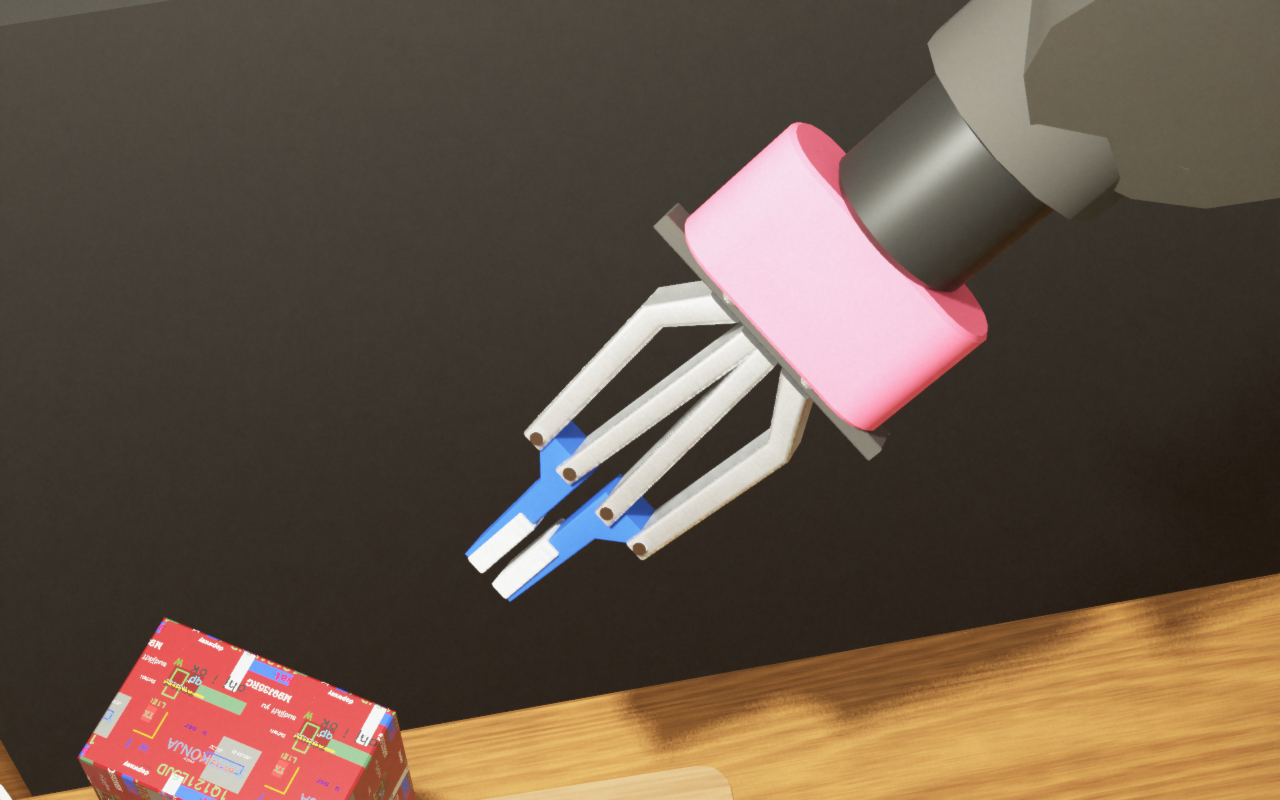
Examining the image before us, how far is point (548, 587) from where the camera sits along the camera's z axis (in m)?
1.509

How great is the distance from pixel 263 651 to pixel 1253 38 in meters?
1.027

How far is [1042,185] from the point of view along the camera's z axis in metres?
0.642

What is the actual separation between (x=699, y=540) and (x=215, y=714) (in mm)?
702

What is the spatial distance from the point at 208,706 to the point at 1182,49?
0.410 meters

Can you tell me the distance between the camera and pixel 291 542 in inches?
55.29

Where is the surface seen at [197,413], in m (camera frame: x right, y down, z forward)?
(-0.237, 0.007, 1.276)

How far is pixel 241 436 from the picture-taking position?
4.271 feet

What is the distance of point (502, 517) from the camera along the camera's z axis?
75.3cm

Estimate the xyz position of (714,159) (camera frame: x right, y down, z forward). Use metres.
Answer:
(0.037, -0.119, 1.178)

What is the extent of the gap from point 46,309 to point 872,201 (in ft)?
2.045

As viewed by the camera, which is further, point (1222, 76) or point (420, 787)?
point (420, 787)

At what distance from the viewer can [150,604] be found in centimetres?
143.3

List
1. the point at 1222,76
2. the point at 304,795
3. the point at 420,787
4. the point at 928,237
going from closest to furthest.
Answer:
the point at 1222,76
the point at 928,237
the point at 304,795
the point at 420,787

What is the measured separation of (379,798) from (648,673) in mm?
808

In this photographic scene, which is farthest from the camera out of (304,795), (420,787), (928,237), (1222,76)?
(420,787)

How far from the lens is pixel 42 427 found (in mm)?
1259

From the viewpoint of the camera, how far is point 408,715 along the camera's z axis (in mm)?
1621

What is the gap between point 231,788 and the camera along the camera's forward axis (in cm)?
80.4

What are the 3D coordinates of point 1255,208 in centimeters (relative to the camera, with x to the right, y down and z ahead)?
(33.7, -10.5, 130.4)

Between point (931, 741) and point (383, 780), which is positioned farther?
point (931, 741)

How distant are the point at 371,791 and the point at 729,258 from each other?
251 mm

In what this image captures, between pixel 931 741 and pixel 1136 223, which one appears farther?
pixel 1136 223
